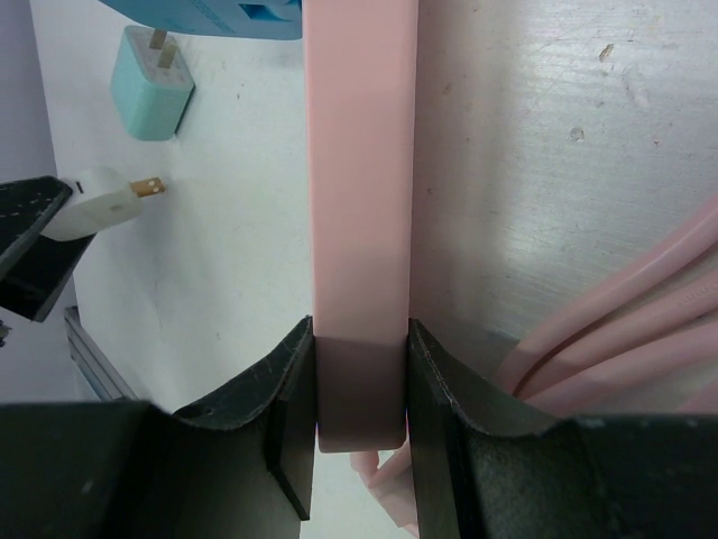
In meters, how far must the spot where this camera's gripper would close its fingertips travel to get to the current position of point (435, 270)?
0.032

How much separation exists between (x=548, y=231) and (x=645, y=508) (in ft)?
0.328

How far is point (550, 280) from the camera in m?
0.123

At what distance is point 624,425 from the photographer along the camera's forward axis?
0.110 feet

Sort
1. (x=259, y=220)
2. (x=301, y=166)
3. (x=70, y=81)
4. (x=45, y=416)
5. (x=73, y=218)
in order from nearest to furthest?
1. (x=45, y=416)
2. (x=301, y=166)
3. (x=259, y=220)
4. (x=73, y=218)
5. (x=70, y=81)

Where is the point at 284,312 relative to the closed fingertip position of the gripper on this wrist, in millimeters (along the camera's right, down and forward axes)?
(-40, 0, 71)

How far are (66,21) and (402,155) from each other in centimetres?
39.6

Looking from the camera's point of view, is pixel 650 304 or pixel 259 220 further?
pixel 259 220

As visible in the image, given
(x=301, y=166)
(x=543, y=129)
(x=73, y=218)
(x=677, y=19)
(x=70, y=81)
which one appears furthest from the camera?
(x=70, y=81)

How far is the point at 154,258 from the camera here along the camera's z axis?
0.330 meters

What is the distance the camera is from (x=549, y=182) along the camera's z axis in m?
0.118

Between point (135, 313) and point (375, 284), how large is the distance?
341 mm

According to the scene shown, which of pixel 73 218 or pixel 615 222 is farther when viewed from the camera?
pixel 73 218

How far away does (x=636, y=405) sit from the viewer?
0.113 meters

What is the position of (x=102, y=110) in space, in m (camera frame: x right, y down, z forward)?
(-0.209, -0.131, 0.344)

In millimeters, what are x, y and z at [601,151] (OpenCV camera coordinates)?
(57, -31, 107)

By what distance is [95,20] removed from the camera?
31.4cm

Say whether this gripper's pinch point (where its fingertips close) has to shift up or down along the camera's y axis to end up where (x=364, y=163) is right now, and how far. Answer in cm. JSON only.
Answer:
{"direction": "up", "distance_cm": 4.7}

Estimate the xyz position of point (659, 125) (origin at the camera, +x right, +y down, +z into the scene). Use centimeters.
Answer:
(6.6, -3.4, 9.8)

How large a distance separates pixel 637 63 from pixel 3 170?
599 mm

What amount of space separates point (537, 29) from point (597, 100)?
2.4 cm

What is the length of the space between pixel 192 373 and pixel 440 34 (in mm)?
283

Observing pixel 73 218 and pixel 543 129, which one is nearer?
pixel 543 129

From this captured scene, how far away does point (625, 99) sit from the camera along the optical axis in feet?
0.334

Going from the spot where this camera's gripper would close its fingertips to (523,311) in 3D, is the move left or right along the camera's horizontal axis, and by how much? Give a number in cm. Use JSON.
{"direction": "right", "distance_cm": 4.8}

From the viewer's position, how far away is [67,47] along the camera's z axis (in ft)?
1.214

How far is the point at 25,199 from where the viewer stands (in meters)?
0.228
